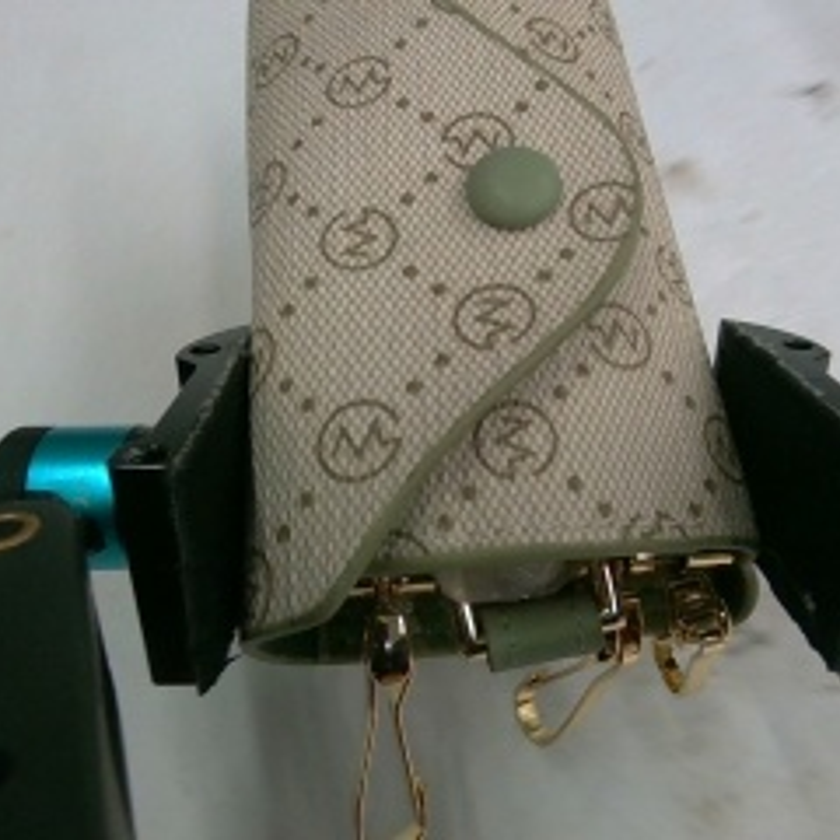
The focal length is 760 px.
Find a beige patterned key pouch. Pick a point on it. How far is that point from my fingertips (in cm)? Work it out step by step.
Where the fingertips would meet: pixel (493, 463), depth: about 11.2 cm
Beige patterned key pouch: pixel (491, 446), depth: about 8.1 cm
Forward = object depth - fingertip depth = 8.1 - 11.2 = -3.1 cm
Right of the fingertips: about -0.3 cm
Down from the fingertips: about -0.4 cm
Total distance = sqrt(forward^2 + right^2 + down^2) = sqrt((-3.1)^2 + (-0.3)^2 + (-0.4)^2) = 3.1 cm
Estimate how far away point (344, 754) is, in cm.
11.1
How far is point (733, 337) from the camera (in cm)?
9.7
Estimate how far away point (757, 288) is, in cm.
15.8
